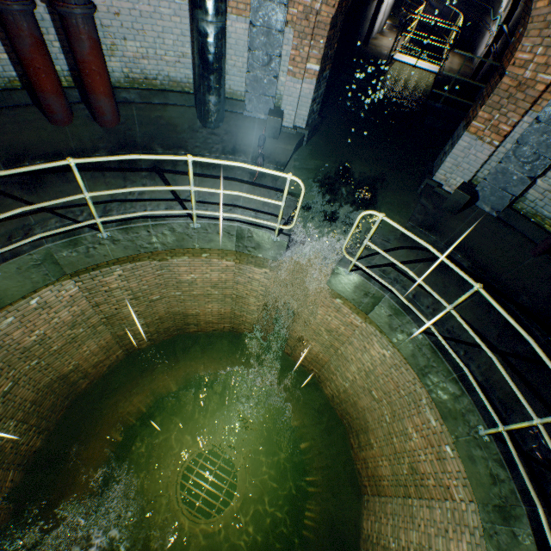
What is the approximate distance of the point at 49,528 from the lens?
716cm

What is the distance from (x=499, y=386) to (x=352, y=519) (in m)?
5.90

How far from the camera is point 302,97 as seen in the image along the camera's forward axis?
6.32 m

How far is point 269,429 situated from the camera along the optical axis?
41.8ft

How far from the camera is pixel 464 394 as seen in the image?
12.3 feet

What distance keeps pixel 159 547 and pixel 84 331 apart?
958 centimetres

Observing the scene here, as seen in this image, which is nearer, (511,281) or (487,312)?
(487,312)

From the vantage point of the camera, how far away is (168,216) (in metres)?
4.78

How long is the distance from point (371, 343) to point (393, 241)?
6.96 ft

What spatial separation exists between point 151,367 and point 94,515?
5746 mm

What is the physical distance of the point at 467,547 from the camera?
12.6 feet

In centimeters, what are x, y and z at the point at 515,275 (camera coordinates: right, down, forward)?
(446, -1, 512)

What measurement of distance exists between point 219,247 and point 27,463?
6.72m

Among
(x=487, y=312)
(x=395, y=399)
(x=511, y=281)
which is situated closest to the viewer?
(x=487, y=312)

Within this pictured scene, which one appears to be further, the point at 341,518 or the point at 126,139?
the point at 341,518

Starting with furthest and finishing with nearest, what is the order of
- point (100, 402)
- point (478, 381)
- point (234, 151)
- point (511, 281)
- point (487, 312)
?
point (100, 402) > point (234, 151) > point (511, 281) > point (487, 312) > point (478, 381)

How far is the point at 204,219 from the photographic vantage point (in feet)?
16.0

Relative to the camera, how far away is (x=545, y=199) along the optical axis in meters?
5.09

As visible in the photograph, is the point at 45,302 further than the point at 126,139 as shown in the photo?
No

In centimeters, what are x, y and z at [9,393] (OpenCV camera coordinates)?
(-504, 222, 521)

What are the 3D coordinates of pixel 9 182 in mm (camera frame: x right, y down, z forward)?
(-4481, -1576, 4648)

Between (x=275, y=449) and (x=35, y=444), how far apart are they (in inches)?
355

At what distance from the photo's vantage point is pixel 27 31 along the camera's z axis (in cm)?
431
